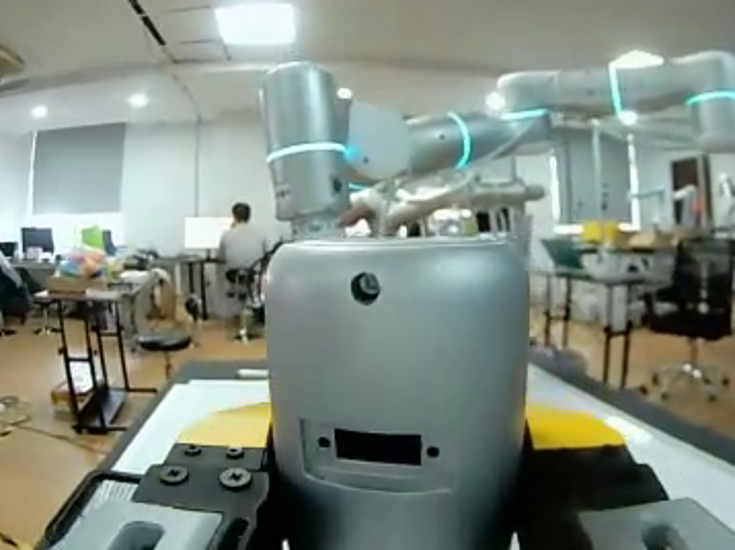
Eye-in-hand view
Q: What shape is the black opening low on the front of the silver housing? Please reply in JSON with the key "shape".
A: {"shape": "rectangle"}
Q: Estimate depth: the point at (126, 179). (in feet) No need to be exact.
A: Depth: 14 feet.
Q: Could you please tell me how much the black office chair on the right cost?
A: I can't tell from the photo how much the chair cost.
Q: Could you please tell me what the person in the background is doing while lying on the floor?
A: The person in the background is actually sitting on a chair, not lying on the floor.
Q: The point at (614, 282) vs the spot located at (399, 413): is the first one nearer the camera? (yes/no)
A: No.
